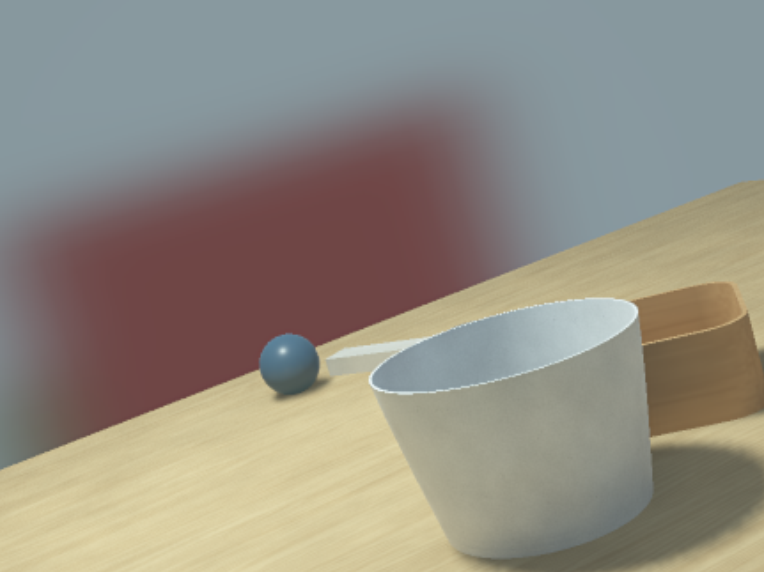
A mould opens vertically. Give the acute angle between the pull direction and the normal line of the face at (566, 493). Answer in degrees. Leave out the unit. 80
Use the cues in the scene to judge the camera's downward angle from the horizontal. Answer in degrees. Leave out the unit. 9
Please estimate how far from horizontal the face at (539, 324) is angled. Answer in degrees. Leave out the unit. 82
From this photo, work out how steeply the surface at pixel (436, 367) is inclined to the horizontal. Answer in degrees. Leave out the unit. 81
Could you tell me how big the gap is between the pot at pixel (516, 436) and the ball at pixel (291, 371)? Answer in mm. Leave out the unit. 290
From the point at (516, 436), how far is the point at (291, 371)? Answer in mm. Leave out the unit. 392
